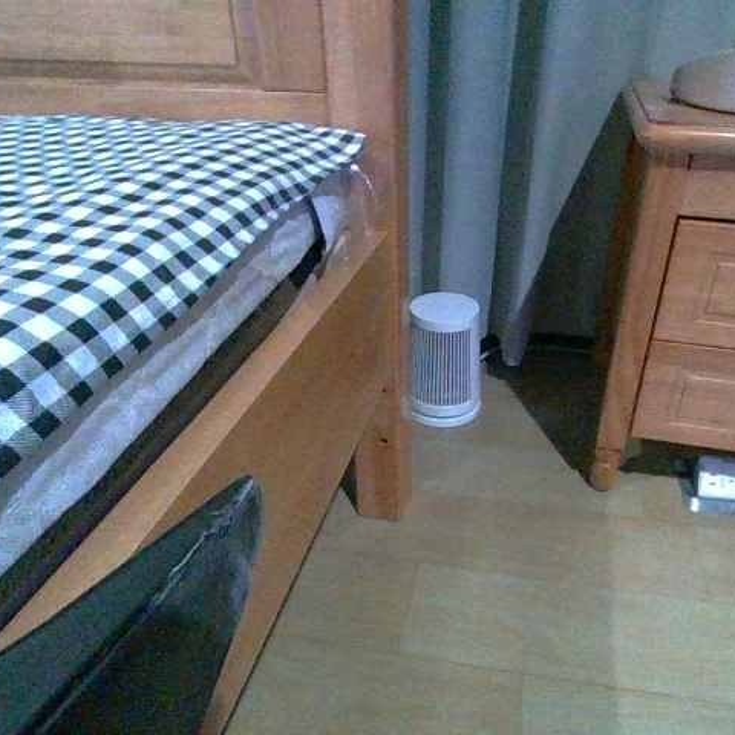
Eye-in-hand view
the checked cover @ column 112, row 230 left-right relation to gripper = left
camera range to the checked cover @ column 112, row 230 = 0.293 meters
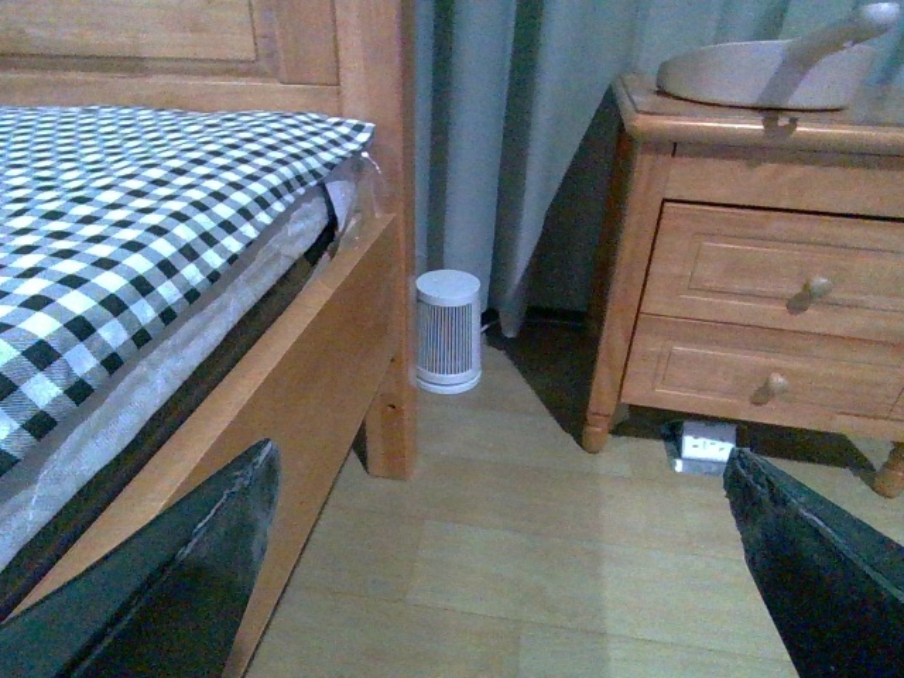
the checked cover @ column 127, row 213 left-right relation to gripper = left
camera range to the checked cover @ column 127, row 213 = 0.292 meters
